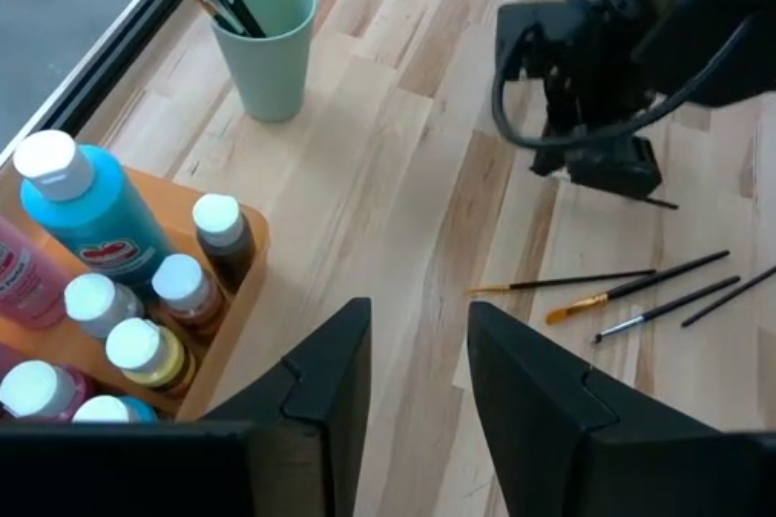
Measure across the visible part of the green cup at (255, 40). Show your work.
Actual size ≈ 7.0 cm
Opposite edges: (213, 35), (309, 48)
Apparent size = √((309 - 213)² + (48 - 35)²) = 97 px
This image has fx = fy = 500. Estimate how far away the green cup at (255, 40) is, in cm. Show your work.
Distance = focal length × actual size / apparent size = 500 × 7.0 / 97 = 36.1 cm
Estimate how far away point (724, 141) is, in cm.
48.3
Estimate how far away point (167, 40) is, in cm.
47.2
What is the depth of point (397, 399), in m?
0.353
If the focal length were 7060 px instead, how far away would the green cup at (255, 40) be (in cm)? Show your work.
Distance = focal length × actual size / apparent size = 7060 × 7.0 / 97 = 509.5 cm
